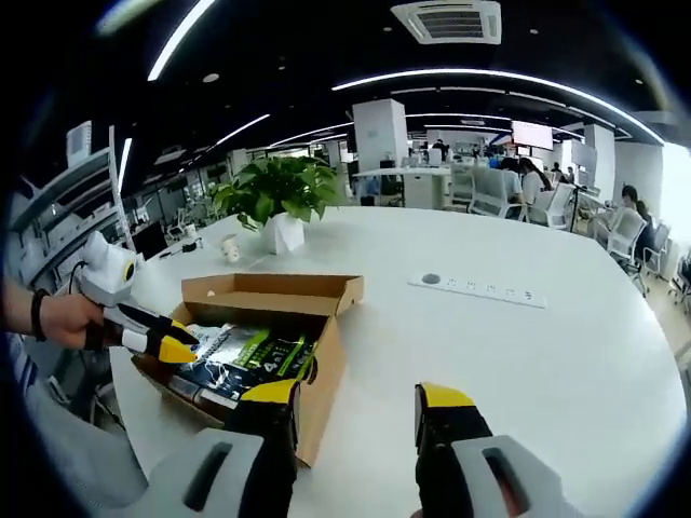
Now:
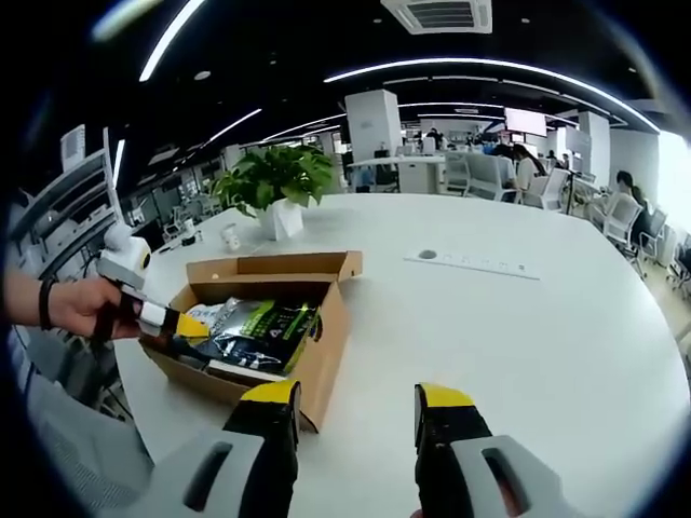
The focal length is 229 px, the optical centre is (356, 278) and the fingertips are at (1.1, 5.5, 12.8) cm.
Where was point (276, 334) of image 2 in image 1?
[270, 368]
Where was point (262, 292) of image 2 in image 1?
[258, 319]
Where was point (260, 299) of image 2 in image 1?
[256, 326]
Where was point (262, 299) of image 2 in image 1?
[258, 326]
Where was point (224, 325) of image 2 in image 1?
[217, 351]
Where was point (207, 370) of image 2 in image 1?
[199, 400]
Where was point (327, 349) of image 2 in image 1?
[322, 387]
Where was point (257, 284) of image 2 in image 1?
[252, 310]
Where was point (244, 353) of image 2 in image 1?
[237, 386]
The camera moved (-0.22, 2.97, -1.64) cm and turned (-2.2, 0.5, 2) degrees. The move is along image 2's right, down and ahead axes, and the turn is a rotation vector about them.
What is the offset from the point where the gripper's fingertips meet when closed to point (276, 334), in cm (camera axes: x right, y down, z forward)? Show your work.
Same point in image 1: (270, 368)
Lens distortion: too large to triangulate
Estimated depth ≈ 24.3 cm
Right of the camera ≈ -9.1 cm
Down from the camera ≈ 6.3 cm
From the fingertips = (right, down, depth) − fingertips = (-9.1, 6.3, 24.3) − (1.1, 5.5, 12.8) = (-10.2, 0.8, 11.5) cm
Would closing now pinch that exact spot? no
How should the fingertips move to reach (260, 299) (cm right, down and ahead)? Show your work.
Same point in image 1: (256, 326)
Lens distortion: too large to triangulate
Estimated depth ≈ 31.0 cm
Right of the camera ≈ -13.9 cm
Down from the camera ≈ 3.1 cm
From the fingertips = (right, down, depth) − fingertips = (-13.9, 3.1, 31.0) − (1.1, 5.5, 12.8) = (-15.0, -2.4, 18.2) cm
Would closing now pinch that exact spot? no
